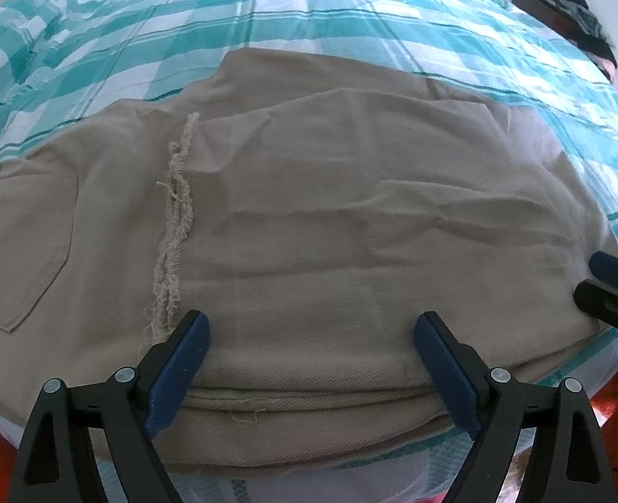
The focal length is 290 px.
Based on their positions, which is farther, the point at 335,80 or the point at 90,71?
the point at 90,71

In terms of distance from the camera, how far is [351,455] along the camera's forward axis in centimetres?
9.3

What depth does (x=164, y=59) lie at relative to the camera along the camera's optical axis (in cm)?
23.5

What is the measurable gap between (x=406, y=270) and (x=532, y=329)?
0.076 metres

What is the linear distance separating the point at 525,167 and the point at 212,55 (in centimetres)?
30.4

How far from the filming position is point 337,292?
0.118 metres

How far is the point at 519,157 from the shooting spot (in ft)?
0.539

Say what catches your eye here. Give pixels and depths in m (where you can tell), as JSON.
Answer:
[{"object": "frayed leg hem", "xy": [173, 228], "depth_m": 0.132}, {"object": "back pocket", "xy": [11, 247]}]

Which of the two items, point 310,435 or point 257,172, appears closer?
point 310,435

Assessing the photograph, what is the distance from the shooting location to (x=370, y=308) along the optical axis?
0.380 feet

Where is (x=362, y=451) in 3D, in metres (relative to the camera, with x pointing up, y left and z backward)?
(-0.081, -0.021, -0.094)

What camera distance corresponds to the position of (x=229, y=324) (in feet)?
0.369

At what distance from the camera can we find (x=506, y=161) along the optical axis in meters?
0.160

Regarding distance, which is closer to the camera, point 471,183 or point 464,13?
point 471,183

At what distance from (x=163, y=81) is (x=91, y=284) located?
0.695 ft

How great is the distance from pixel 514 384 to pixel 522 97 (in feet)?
1.114

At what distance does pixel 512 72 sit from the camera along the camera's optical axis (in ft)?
0.866

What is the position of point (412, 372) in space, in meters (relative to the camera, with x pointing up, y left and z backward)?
(-0.049, -0.041, -0.103)
